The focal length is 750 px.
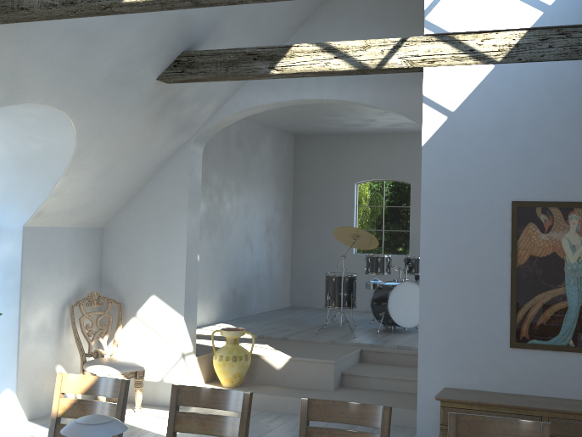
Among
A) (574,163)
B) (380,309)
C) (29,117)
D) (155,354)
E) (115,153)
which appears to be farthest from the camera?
(380,309)

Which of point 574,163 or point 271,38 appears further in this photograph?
point 271,38

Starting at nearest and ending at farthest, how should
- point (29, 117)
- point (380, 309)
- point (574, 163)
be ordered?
point (574, 163) → point (29, 117) → point (380, 309)

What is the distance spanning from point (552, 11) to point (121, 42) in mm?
3220

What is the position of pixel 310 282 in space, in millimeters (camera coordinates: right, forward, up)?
(343, 12809, -1077)

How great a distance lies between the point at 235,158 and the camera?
10983 mm

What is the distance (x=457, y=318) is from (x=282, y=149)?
7.43 metres

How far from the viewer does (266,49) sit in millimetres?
6121

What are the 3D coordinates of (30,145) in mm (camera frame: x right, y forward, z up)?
(-2268, 6748, 642)

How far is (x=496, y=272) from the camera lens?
5.35 metres

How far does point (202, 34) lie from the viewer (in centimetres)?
641

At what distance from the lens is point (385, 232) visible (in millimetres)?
12422

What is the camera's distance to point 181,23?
6095 mm

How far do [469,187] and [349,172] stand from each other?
7.17m

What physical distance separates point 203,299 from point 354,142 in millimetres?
3996

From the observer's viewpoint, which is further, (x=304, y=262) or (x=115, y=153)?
(x=304, y=262)

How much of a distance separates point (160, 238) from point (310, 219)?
5.18 m

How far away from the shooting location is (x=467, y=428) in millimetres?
3490

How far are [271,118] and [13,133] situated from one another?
16.1 ft

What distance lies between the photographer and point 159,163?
7843mm

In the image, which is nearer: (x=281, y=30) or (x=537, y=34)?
(x=537, y=34)

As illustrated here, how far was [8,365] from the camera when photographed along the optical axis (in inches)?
282

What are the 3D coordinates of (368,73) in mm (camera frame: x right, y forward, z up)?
(617, 5927, 1155)
